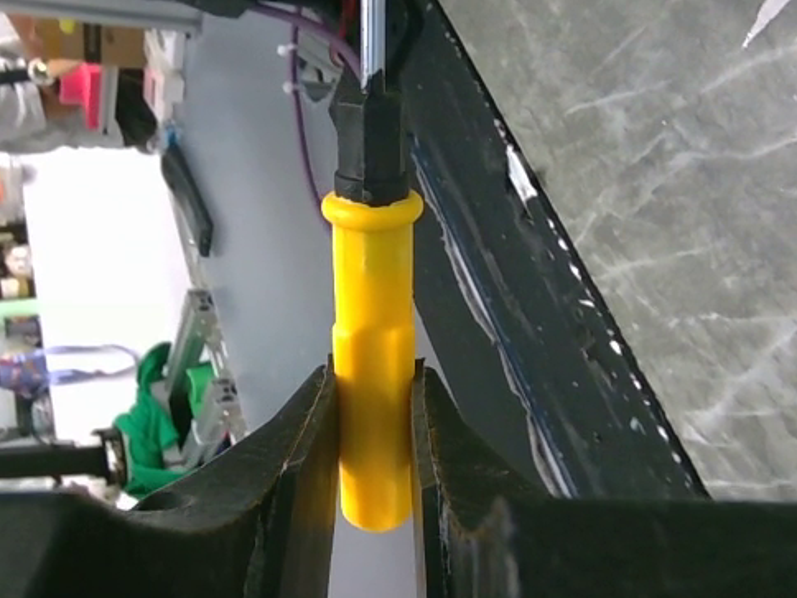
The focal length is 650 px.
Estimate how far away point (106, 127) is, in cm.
137.6
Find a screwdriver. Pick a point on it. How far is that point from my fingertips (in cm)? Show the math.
Where the fingertips would meet: at (378, 380), depth ≈ 14.9 cm
Screwdriver: at (372, 208), depth ≈ 11.9 cm
Ahead = object depth - fingertip depth = 11.9 - 14.9 = -3.0 cm
Right of the fingertips ≈ 0.0 cm
Down from the fingertips ≈ -3.5 cm
Distance = √(ahead² + right² + down²) = √((-3.0)² + 0.0² + (-3.5)²) = 4.6 cm
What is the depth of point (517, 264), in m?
0.315
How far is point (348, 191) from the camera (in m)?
0.120
